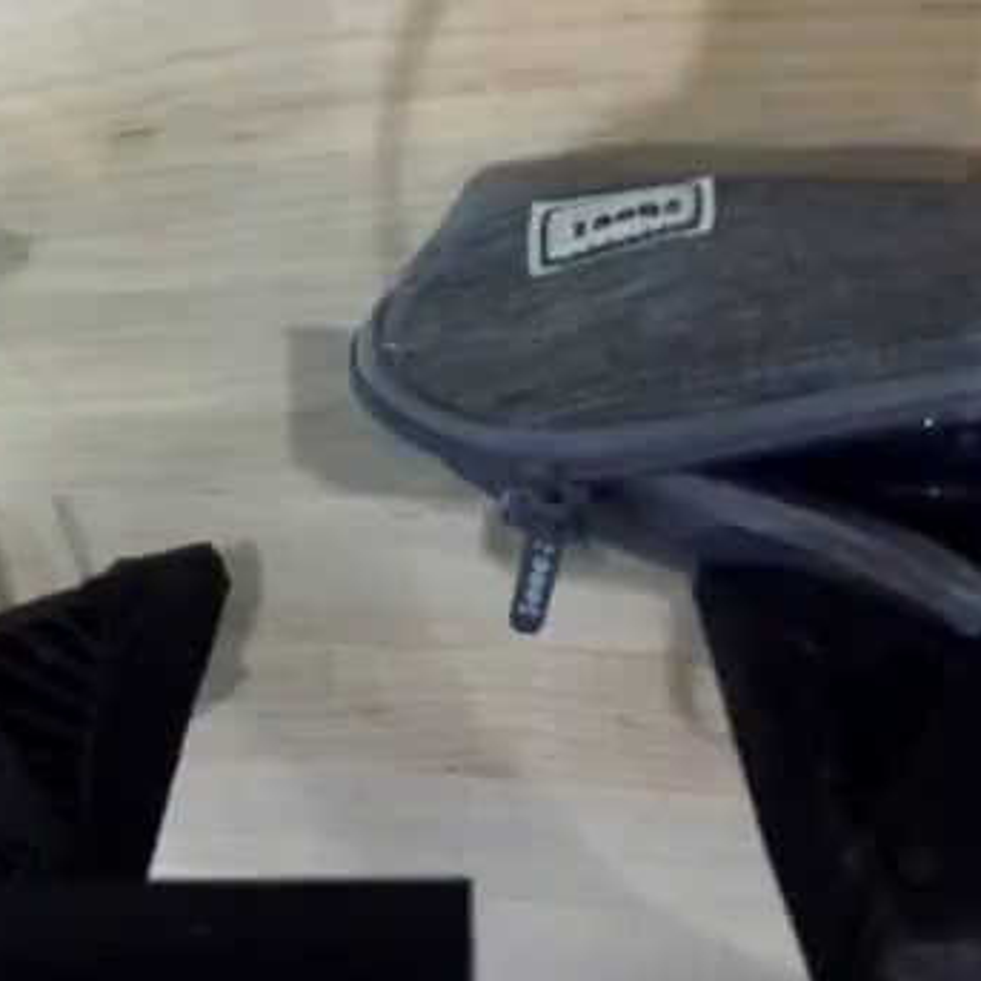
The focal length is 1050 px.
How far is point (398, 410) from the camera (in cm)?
19.7
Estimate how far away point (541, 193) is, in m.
0.225
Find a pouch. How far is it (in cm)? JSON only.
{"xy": [642, 330], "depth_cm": 18.5}
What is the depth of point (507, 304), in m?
0.204
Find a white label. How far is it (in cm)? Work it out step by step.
Position in the image: (584, 227)
Edge pixels: (531, 239), (712, 214)
Size in pixels = sqrt((712 - 531)^2 + (239 - 214)^2) = 183 px
Real size: about 3.6 cm
Depth = focal length * real size / size in pixels = 1050 * 3.6 / 183 = 20.7 cm
